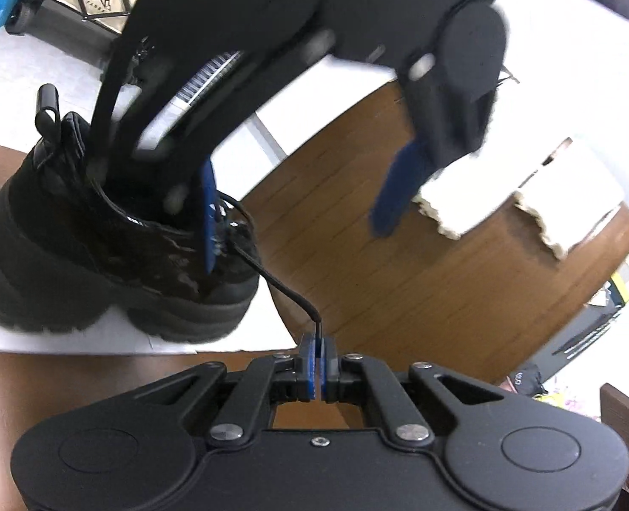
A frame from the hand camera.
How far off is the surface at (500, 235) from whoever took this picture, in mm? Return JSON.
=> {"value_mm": 340}
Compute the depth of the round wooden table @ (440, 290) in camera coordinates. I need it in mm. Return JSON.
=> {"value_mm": 357}
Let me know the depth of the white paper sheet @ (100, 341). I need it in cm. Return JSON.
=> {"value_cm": 16.6}
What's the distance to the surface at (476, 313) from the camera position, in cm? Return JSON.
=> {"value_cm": 35.1}
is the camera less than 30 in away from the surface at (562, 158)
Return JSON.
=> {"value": true}
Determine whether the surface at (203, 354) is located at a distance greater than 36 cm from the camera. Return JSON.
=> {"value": false}
